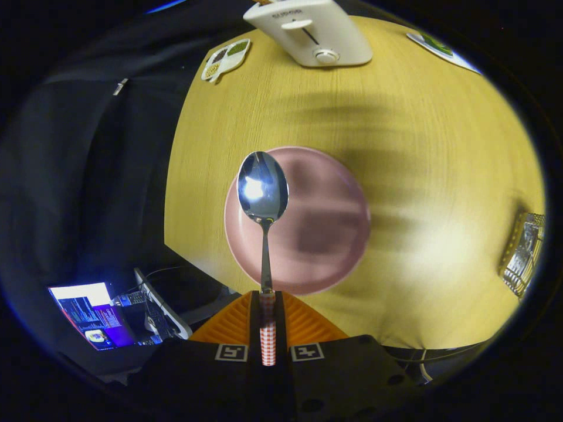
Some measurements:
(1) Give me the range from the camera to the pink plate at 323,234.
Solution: In camera coordinates, the pink plate at 323,234 has a depth of 224 millimeters.
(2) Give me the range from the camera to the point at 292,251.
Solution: In camera coordinates, the point at 292,251 has a depth of 248 millimeters.
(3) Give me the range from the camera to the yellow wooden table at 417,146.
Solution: In camera coordinates, the yellow wooden table at 417,146 has a depth of 162 millimeters.
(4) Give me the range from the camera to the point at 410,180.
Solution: In camera coordinates, the point at 410,180 has a depth of 171 millimeters.
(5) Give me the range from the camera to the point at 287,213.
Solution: In camera coordinates, the point at 287,213 has a depth of 253 millimeters.
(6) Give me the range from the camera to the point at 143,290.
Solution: In camera coordinates, the point at 143,290 has a depth of 667 millimeters.
